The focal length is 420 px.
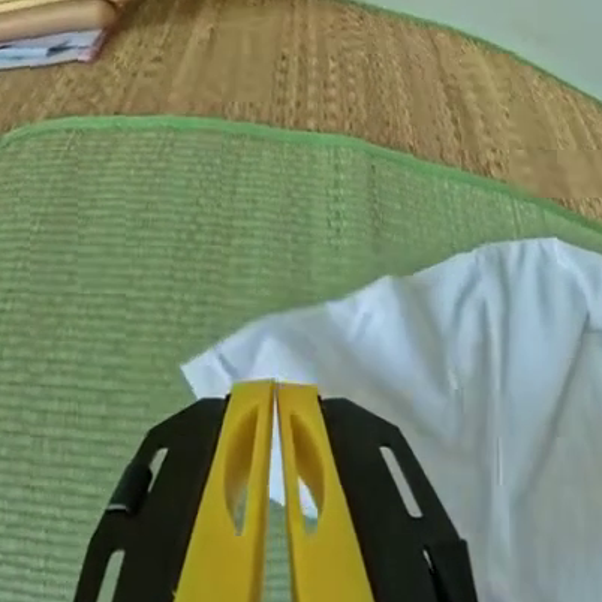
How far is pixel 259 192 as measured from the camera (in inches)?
11.00

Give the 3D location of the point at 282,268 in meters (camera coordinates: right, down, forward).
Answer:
(-0.011, -0.020, 0.257)

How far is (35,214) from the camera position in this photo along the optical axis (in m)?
0.24

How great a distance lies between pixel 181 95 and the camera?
31.0cm

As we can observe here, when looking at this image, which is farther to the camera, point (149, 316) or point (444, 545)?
point (149, 316)

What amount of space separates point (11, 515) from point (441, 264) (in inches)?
11.73

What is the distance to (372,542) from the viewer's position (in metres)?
0.07

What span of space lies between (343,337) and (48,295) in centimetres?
17.3

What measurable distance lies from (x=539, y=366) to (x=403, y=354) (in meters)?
0.11

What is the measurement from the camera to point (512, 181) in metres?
0.35

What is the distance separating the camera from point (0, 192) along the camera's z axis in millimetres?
244

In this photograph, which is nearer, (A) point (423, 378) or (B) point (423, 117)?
(A) point (423, 378)

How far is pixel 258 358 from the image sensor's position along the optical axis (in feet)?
0.74

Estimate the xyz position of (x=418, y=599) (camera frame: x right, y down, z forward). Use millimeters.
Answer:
(21, 49, 58)

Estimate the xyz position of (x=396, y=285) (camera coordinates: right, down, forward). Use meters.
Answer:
(0.060, -0.011, 0.266)

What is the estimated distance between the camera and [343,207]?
0.937ft

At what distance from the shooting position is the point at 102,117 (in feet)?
0.94

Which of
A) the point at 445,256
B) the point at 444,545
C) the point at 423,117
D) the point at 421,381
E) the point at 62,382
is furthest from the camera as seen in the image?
the point at 423,117

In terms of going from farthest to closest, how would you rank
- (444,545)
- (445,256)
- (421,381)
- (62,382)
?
(445,256)
(421,381)
(62,382)
(444,545)

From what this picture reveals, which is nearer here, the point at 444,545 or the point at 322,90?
the point at 444,545

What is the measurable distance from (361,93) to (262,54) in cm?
9.2

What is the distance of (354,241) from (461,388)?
114 millimetres

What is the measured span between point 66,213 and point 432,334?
241 millimetres
